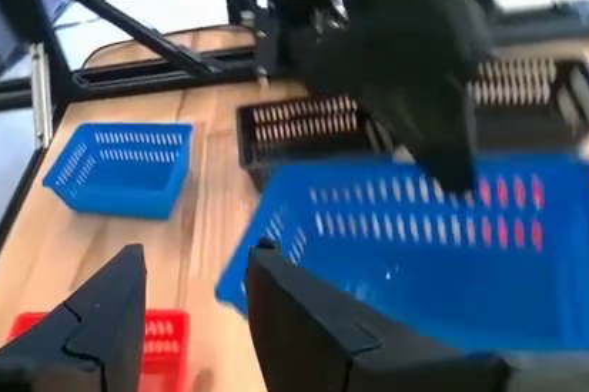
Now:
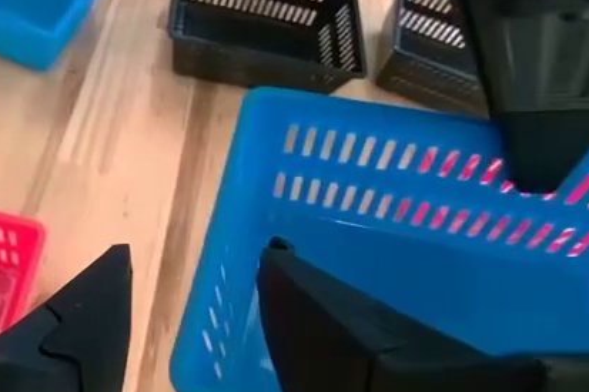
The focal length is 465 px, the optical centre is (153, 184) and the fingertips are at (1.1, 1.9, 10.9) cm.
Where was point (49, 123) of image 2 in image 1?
[178, 252]
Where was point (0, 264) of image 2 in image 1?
[168, 354]
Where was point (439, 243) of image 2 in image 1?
[442, 249]
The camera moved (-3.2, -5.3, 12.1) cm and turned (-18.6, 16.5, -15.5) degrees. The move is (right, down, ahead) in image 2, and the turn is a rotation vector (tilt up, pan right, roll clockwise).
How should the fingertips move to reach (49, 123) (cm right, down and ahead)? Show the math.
Same point in image 1: (178, 252)
Lens distortion: small
Corrected for the turn = (178, 252) rotated by (18.6, -16.5, 15.5) degrees = (43, 86)
Shift in y = 86 - 123 = -37 px
Pixels from centre = 86 - 184 = -98 px
Depth = (focal length * move down - pixels from centre * move ahead) / shift = (465 * (-5.3) - (-98) * 12.1) / (-37) = (-2464.5 - (-1185.8)) / (-37) = -1278.7 / (-37) = 34.6 cm
Right of the camera = (x - centre x) * depth / focal length = (49 - 153) * 34.6 / 465 = -7.7 cm
Down from the camera = (y - centre y) * depth / focal length = (123 - 184) * 34.6 / 465 = -4.5 cm
Offset = (right, down, depth) - fingertips = (-7.7, -4.5, 34.6) - (1.1, 1.9, 10.9) = (-8.8, -6.4, 23.7) cm
Would the fingertips close on that exact spot? no
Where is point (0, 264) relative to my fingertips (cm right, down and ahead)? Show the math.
Same point in image 1: (168, 354)
Lens distortion: small
Corrected for the turn = (168, 354) rotated by (18.6, -16.5, 15.5) degrees = (9, 180)
Shift in y = 180 - 264 = -84 px
Pixels from centre = 180 - 184 = -4 px
Depth = (focal length * move down - pixels from centre * move ahead) / shift = (465 * (-5.3) - (-4) * 12.1) / (-84) = (-2464.5 - (-48.4)) / (-84) = -2416.1 / (-84) = 28.8 cm
Right of the camera = (x - centre x) * depth / focal length = (0 - 153) * 28.8 / 465 = -9.5 cm
Down from the camera = (y - centre y) * depth / focal length = (264 - 184) * 28.8 / 465 = 5.0 cm
Offset = (right, down, depth) - fingertips = (-9.5, 5.0, 28.8) - (1.1, 1.9, 10.9) = (-10.6, 3.1, 17.9) cm
Would the fingertips close on that exact spot? no
